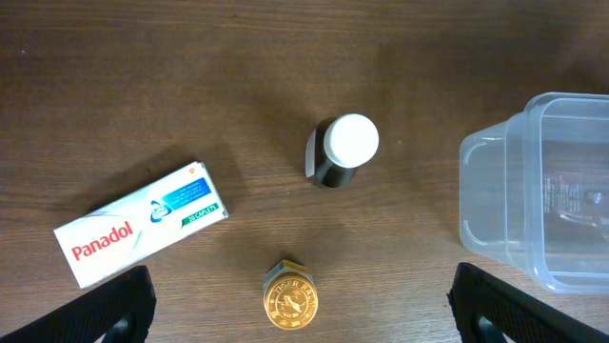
Query: With y growing downward, would a filter keeping objects whose y is greater than the y of the gold-lidded jar keep the dark bottle at 343,139?
Result: no
Query: To spot the container at 534,194 near the beginning of an edge-to-edge sweep of the photo, should the sweep begin at the left or right edge?
Result: right
